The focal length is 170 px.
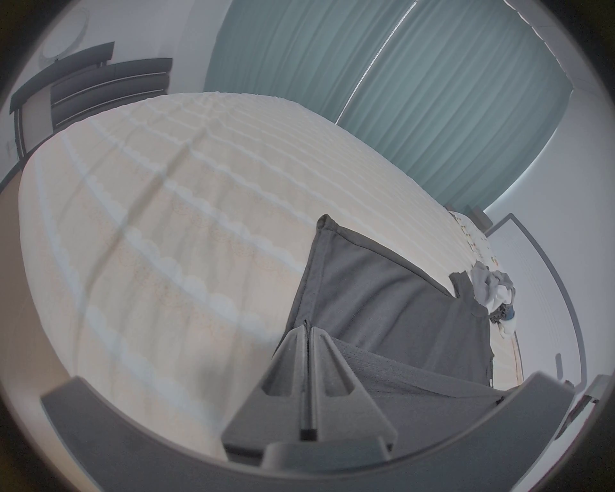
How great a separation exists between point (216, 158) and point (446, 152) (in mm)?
1763

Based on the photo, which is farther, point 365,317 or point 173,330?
point 365,317

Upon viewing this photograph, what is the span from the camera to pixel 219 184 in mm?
198

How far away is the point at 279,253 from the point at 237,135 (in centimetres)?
29.4

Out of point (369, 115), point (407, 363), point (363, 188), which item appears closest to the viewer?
point (407, 363)

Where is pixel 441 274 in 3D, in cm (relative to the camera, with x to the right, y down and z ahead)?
(34.0, 7.2, 34.8)

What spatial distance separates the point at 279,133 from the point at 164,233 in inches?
15.96

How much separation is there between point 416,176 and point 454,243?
1.008m

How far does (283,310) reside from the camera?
0.144 meters

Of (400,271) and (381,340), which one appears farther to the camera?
(400,271)

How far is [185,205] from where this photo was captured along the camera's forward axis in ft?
0.521

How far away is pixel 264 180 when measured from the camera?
24.4 centimetres

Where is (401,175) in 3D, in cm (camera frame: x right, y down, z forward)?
(55.3, -41.6, 85.3)

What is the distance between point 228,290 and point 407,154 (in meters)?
1.682

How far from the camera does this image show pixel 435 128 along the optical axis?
3.285 ft

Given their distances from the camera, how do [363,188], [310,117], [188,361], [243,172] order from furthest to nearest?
1. [310,117]
2. [363,188]
3. [243,172]
4. [188,361]

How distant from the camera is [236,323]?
0.120m

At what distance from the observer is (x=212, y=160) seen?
0.219m

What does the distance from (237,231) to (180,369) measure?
0.450ft

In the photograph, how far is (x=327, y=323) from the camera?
0.150 metres

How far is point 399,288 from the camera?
0.227 metres

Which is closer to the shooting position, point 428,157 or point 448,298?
point 448,298

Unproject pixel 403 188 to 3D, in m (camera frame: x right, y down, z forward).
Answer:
(0.429, -0.257, 0.655)
